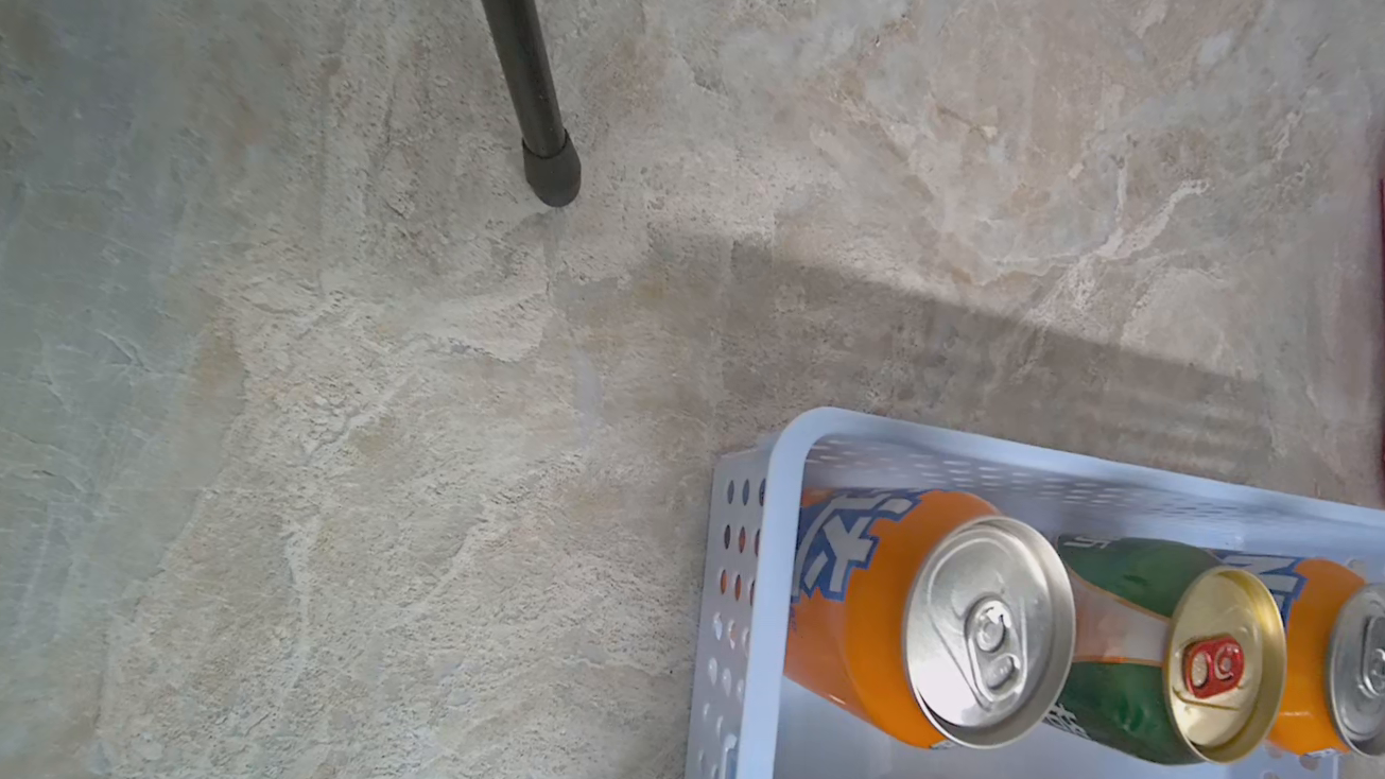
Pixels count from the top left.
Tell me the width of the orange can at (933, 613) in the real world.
2.9 in
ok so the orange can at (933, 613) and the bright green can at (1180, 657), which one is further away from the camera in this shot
the bright green can
